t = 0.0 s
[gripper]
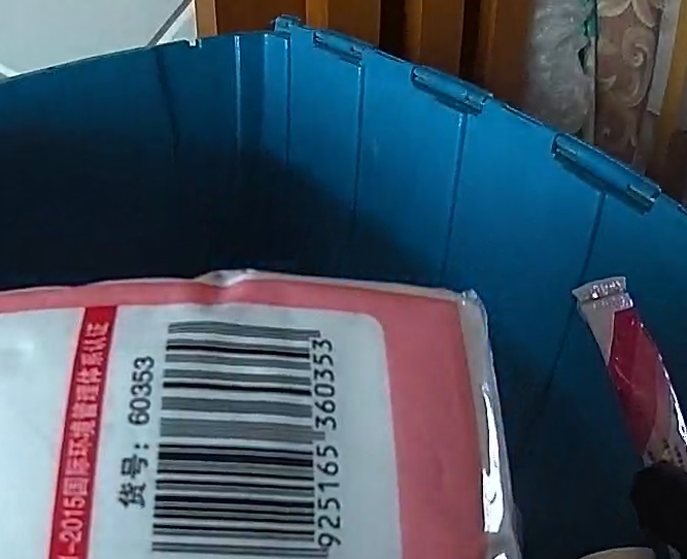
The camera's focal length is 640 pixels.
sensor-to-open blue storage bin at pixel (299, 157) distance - 527 mm
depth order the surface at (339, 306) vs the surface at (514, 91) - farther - the surface at (514, 91)
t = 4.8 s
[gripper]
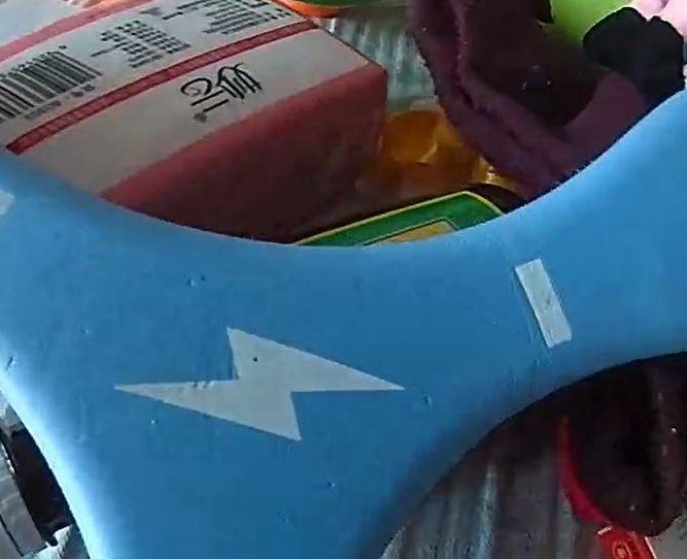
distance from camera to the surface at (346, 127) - 172 mm
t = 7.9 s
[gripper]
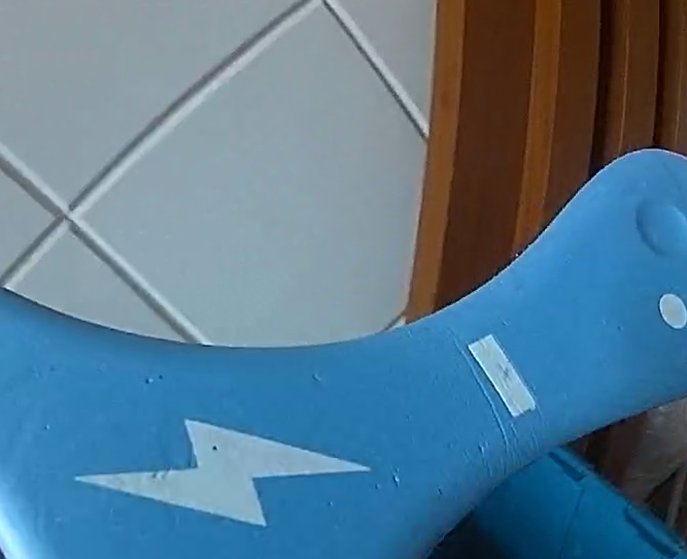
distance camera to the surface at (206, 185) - 713 mm
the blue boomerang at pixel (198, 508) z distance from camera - 88 mm
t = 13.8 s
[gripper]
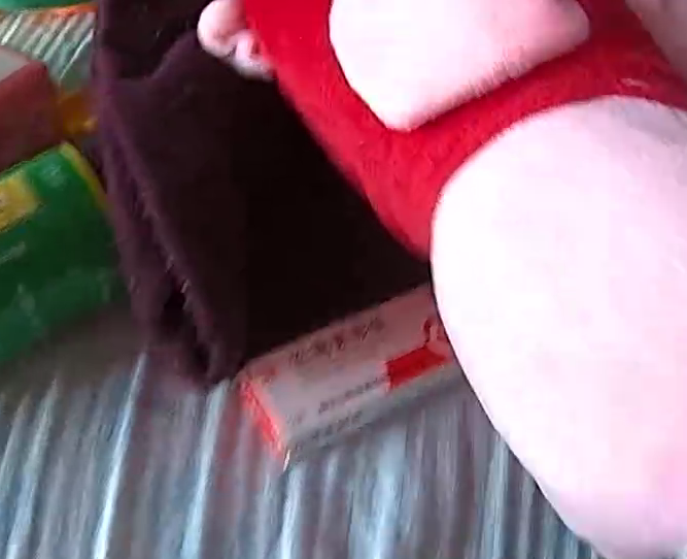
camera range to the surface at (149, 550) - 149 mm
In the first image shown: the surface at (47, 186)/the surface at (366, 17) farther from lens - the surface at (366, 17)
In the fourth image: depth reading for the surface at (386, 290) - 195 mm
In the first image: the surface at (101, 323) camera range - 84 mm
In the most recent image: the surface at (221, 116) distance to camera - 167 mm
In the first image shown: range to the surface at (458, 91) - 374 mm
